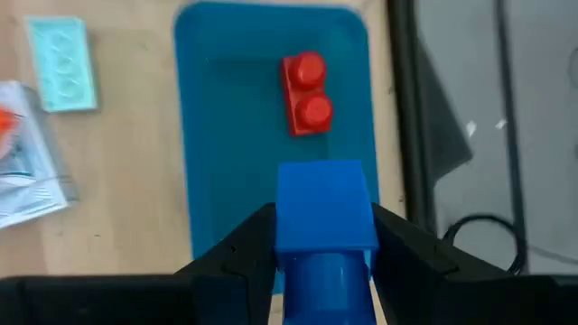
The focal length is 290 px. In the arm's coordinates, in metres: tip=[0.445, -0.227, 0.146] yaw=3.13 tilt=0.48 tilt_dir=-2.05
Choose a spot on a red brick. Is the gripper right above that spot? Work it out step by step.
Red brick: pixel (307, 93)
Going straight down, the gripper lands at: (319, 213)
Error right in the image ≈ 0.028 m, after correcting for the viewing angle (in raw pixels, the point is left of the landing spot)
Error up in the image ≈ 0.081 m
Image right, in the arm's axes = (cos(yaw), sin(yaw)) = (cos(3.13), sin(3.13)) = (-1.000, 0.012)
Image up, in the arm's axes = (-sin(yaw), cos(yaw)) = (-0.012, -1.000)
Move = error right · image right + error up · image up = 0.028 · (-1.000, 0.012) + 0.081 · (-0.012, -1.000) = (-0.029, -0.081) m
Target = tip + move = (0.445, -0.227) + (-0.029, -0.081) = (0.416, -0.308) m
Distance to move = √((-0.029)² + (-0.081)²) = 0.086 m
Lined up (within 0.02 m)? 0.086 ≥ 0.02, so no
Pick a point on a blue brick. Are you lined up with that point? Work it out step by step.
Blue brick: pixel (325, 212)
Going straight down, the gripper lands at: (319, 213)
Error right in the image ≈ -0.005 m, after correcting for the viewing angle (in raw pixels, the point is right of the landing spot)
Error up in the image ≈ 0.002 m
Image right, in the arm's axes = (cos(yaw), sin(yaw)) = (cos(3.13), sin(3.13)) = (-1.000, 0.012)
Image up, in the arm's axes = (-sin(yaw), cos(yaw)) = (-0.012, -1.000)
Move = error right · image right + error up · image up = -0.005 · (-1.000, 0.012) + 0.002 · (-0.012, -1.000) = (0.005, -0.002) m
Target = tip + move = (0.445, -0.227) + (0.005, -0.002) = (0.450, -0.229) m
Distance to move = √(0.005² + (-0.002)²) = 0.005 m
Lined up (within 0.02 m)? 0.005 < 0.02, so yes
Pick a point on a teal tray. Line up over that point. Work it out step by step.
Teal tray: pixel (218, 135)
Going straight down, the gripper lands at: (319, 213)
Error right in the image ≈ -0.040 m
Error up in the image ≈ 0.050 m
Image right, in the arm's axes = (cos(yaw), sin(yaw)) = (cos(3.13), sin(3.13)) = (-1.000, 0.012)
Image up, in the arm's axes = (-sin(yaw), cos(yaw)) = (-0.012, -1.000)
Move = error right · image right + error up · image up = -0.040 · (-1.000, 0.012) + 0.050 · (-0.012, -1.000) = (0.039, -0.050) m
Target = tip + move = (0.445, -0.227) + (0.039, -0.050) = (0.484, -0.277) m
Distance to move = √(0.039² + (-0.050)²) = 0.063 m
Lined up before the move (within 0.02 m)? 0.063 ≥ 0.02, so no
